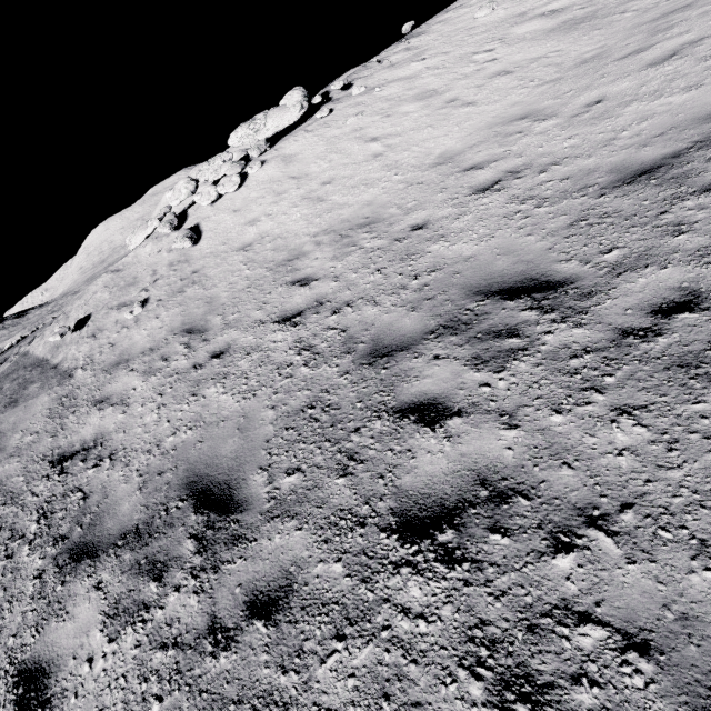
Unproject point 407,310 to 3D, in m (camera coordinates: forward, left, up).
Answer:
(4.85, -0.70, 0.61)

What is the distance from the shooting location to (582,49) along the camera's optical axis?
28.4 feet

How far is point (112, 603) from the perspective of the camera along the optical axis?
3.28 metres

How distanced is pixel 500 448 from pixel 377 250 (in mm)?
4522

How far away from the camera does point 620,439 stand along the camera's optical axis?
97.7 inches

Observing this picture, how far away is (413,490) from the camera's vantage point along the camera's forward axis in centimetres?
285

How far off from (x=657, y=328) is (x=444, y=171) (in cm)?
584

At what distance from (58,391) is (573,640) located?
9.00m

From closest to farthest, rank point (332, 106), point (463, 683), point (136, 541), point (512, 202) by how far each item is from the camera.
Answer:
point (463, 683), point (136, 541), point (512, 202), point (332, 106)

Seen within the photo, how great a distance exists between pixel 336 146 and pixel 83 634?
38.2 ft

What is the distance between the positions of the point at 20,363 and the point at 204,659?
481 inches

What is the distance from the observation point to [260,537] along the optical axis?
10.3ft

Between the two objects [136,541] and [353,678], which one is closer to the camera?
[353,678]

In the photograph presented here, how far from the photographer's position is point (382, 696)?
2.00m

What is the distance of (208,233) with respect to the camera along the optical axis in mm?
10422

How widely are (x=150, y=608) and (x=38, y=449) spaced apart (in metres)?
4.64

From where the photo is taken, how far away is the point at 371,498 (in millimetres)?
2957

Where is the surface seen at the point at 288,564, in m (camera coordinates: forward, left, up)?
(2.83, 0.54, -1.67)

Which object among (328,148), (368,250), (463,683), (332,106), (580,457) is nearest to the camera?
(463,683)

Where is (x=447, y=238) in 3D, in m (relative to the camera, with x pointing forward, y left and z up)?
(5.72, -1.47, 1.89)

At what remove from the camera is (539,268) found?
4.22 m

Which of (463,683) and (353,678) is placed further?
(353,678)

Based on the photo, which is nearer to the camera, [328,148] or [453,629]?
[453,629]
